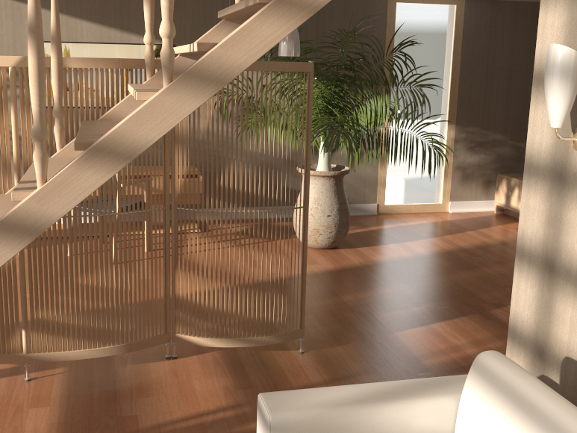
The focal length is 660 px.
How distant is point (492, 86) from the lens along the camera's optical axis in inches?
297

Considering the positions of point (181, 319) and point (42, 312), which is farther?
point (181, 319)

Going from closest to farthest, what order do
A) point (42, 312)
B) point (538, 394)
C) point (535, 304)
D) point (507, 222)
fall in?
point (538, 394) < point (535, 304) < point (42, 312) < point (507, 222)

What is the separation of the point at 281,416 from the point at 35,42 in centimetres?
140

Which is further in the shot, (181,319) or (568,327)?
(181,319)

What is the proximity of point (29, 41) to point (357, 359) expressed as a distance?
252cm

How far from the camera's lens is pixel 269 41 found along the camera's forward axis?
2.23 metres

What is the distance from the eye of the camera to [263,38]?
2.22m

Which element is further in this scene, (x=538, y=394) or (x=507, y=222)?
(x=507, y=222)

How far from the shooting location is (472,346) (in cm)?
403

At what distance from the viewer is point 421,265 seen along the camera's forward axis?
5627 mm

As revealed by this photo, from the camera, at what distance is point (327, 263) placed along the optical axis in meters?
5.57

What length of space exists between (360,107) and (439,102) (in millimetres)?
2070

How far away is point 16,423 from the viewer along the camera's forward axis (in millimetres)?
2986

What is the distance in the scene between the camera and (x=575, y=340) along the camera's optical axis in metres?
2.37

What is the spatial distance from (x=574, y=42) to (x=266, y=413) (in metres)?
1.61

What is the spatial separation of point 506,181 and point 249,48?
5.87 m

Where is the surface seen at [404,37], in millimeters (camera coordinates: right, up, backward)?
(1254, 1929, -7147)

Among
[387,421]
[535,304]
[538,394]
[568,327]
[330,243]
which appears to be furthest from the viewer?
[330,243]

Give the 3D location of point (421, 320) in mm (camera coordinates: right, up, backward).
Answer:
(867, -679, -4408)

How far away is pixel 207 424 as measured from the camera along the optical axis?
10.0 feet

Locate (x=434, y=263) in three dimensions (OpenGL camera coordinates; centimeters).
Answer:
(124, -39, -570)

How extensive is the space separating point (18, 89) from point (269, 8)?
4770mm
